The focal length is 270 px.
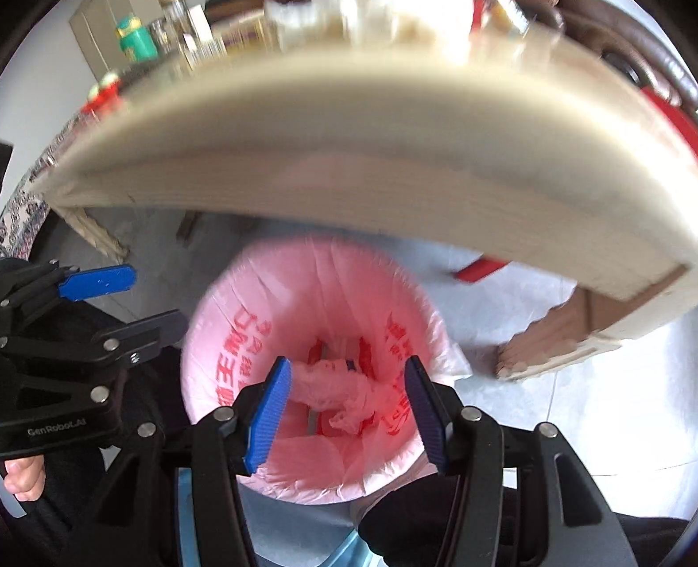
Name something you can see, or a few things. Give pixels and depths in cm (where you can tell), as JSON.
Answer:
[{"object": "carved table leg", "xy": [548, 344], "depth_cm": 26.3}, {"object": "green can", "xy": [136, 44]}, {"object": "crumpled pink plastic bag", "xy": [340, 389], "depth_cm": 34.0}]

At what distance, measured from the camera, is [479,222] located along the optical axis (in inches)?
4.95

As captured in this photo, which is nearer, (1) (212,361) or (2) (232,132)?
(2) (232,132)

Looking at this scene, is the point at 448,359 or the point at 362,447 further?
the point at 362,447

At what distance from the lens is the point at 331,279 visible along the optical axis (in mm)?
310

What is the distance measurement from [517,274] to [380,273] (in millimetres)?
421

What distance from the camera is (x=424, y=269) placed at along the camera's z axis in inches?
21.43

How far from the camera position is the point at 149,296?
621mm

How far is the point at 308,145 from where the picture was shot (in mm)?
108

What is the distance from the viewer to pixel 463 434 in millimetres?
66

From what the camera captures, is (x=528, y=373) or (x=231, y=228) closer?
(x=528, y=373)

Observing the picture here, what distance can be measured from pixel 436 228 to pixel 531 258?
6.3 centimetres

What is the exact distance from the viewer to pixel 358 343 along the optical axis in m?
0.477

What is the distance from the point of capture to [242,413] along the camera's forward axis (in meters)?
0.076

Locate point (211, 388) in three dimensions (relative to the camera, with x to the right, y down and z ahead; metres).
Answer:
(-0.148, 0.112, 0.251)

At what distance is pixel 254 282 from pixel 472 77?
0.928 feet

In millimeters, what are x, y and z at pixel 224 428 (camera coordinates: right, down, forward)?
(-38, 43, 67)

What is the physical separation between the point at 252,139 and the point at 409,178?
7.6cm
